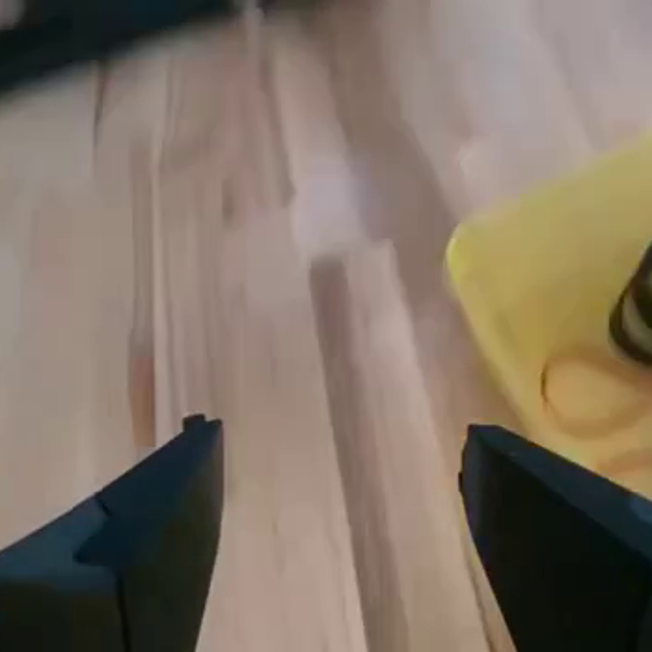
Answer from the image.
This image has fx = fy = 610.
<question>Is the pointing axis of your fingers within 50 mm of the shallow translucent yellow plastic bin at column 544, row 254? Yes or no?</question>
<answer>No.</answer>
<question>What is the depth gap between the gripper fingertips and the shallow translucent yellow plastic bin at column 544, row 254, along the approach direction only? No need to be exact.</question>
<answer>Around 0.14 m to go.</answer>
